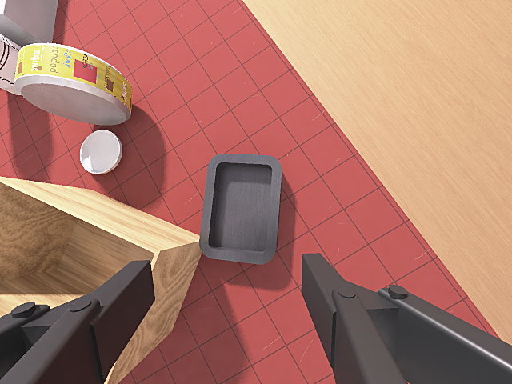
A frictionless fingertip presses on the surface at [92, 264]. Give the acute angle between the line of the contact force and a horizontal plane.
90 degrees.
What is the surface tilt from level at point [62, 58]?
31 degrees.
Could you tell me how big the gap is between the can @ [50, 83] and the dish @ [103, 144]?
7 mm.
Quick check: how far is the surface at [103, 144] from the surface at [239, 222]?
184 mm.
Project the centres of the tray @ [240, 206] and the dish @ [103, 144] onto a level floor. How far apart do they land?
174 mm.
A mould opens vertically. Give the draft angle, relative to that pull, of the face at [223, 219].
90 degrees.
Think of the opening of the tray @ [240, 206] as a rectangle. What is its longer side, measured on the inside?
79 mm.
